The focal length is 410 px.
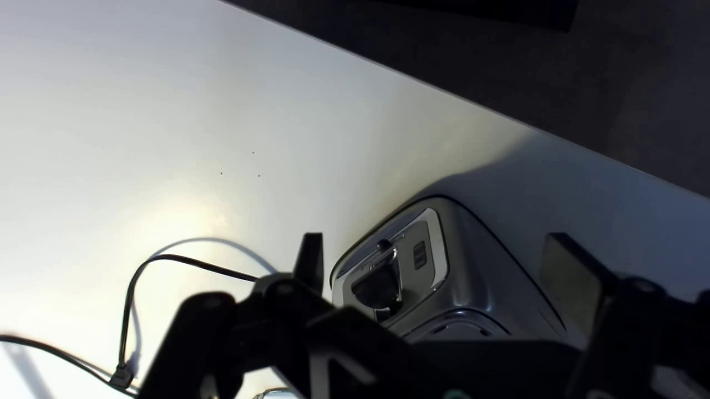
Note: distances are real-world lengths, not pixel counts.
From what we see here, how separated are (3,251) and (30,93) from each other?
0.208 m

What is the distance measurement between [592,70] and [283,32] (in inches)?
44.50

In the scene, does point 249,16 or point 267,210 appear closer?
point 249,16

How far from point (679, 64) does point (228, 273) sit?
1.386m

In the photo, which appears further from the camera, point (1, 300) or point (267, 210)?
point (1, 300)

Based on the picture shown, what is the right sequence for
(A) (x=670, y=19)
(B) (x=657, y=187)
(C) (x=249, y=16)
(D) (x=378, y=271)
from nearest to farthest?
(D) (x=378, y=271) < (C) (x=249, y=16) < (B) (x=657, y=187) < (A) (x=670, y=19)

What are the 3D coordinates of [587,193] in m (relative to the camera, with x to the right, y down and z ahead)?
(0.252, -0.009, 0.447)

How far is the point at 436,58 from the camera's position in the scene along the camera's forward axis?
1.222 metres

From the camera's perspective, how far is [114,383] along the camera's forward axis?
53.5 centimetres

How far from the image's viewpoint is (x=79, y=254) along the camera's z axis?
1.645 ft

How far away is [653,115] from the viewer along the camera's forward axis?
123.7cm

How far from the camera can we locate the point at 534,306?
401 mm

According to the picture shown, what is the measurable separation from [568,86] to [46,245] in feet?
4.315

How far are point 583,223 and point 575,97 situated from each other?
0.945 metres

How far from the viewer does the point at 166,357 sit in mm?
88

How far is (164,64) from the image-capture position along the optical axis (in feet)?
1.412

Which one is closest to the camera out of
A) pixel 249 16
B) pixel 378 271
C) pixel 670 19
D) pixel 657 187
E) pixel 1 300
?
pixel 378 271

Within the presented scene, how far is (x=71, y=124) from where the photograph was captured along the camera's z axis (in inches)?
17.87

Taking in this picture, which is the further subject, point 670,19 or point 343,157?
point 670,19

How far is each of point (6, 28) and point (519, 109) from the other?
120.5 centimetres

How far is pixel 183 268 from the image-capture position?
0.498 m

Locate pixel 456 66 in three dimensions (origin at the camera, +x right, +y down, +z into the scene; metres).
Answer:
(0.299, -0.410, 1.227)

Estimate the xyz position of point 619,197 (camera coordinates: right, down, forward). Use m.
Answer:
(0.287, -0.005, 0.447)
